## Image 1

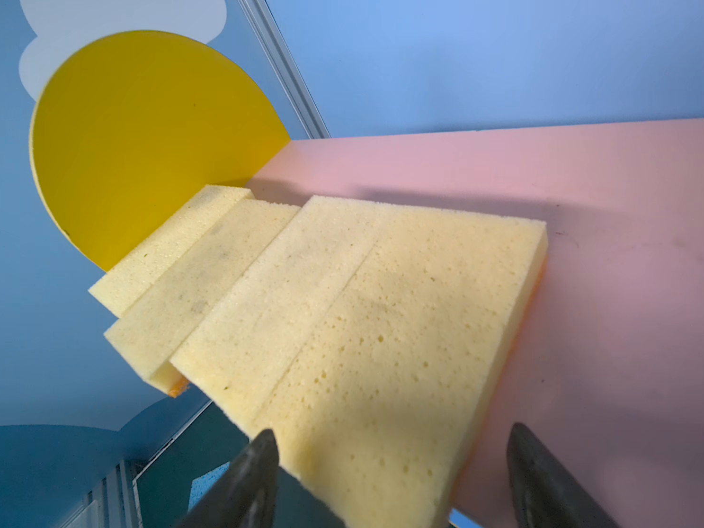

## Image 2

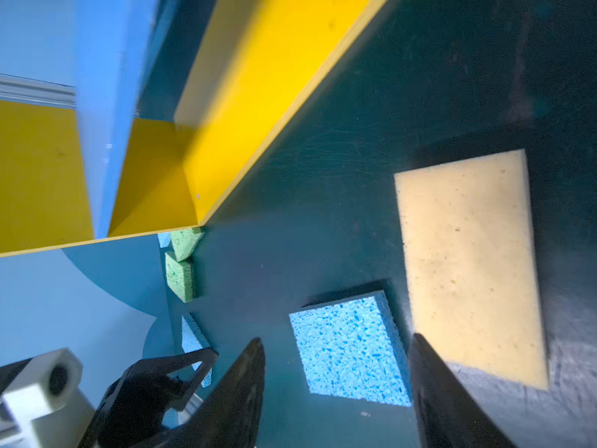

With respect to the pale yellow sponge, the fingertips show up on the left side of the frame.
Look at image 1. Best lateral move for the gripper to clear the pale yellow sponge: right.
